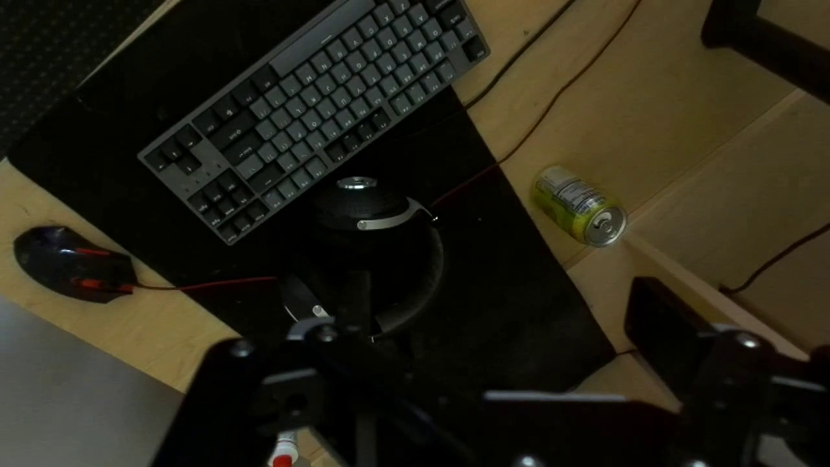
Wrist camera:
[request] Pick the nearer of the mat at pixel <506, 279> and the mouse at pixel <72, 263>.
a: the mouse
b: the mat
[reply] a
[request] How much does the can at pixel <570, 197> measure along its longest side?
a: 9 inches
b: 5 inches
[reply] b
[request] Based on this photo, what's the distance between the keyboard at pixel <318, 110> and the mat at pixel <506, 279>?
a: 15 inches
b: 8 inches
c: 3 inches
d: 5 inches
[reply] a
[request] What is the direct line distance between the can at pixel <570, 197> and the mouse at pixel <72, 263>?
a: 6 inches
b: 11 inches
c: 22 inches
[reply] c
